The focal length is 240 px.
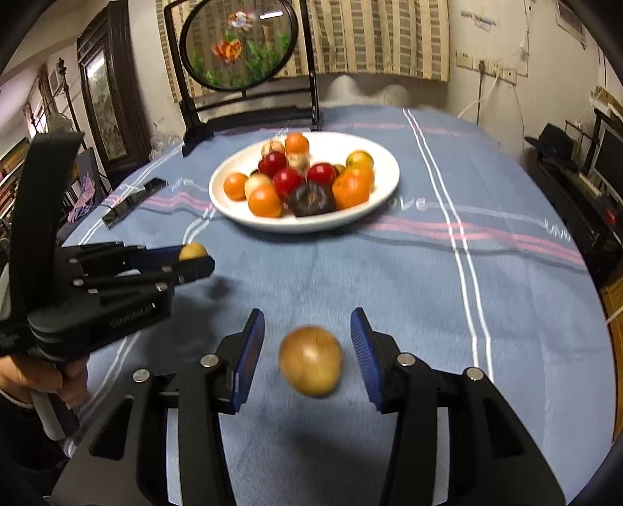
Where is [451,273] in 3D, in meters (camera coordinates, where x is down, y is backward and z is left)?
(0.018, -0.191, -0.130)

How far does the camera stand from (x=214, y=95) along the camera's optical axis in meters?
1.069

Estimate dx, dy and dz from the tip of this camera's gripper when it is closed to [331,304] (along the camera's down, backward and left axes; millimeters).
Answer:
(5, -62, -18)

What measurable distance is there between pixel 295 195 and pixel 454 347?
0.197m

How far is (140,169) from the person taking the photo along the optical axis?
0.483 metres

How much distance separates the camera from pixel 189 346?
17.6cm

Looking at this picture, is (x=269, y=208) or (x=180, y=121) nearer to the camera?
(x=269, y=208)

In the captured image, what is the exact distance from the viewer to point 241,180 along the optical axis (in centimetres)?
28.8

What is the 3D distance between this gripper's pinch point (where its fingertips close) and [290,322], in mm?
60

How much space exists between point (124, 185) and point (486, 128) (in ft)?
4.712

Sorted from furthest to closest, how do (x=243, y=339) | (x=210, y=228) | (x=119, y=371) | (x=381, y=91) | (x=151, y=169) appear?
(x=381, y=91) > (x=151, y=169) > (x=210, y=228) > (x=119, y=371) > (x=243, y=339)

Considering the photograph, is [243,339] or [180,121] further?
[180,121]

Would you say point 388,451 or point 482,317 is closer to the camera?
point 388,451

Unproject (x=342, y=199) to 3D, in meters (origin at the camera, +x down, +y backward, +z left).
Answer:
(-0.056, -0.241, -0.035)

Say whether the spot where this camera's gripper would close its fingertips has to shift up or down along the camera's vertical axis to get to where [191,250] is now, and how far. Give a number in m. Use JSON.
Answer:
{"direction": "up", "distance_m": 0.039}

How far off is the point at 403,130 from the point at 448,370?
454mm

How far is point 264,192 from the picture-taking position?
0.248m

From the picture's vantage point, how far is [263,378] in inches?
6.08

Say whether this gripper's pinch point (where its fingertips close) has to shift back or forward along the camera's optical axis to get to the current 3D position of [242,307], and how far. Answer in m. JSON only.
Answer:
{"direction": "forward", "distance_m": 0.071}

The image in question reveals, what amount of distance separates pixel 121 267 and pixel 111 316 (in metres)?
0.090

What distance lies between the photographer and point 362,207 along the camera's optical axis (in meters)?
0.226

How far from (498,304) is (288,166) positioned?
0.928 feet

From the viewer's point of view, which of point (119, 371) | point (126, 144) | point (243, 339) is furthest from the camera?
point (126, 144)

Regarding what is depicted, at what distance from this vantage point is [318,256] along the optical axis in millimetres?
229

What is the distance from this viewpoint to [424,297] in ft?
0.596

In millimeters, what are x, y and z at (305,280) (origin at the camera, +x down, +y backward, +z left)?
(23, -213, 3)

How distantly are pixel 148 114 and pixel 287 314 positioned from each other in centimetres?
181.8
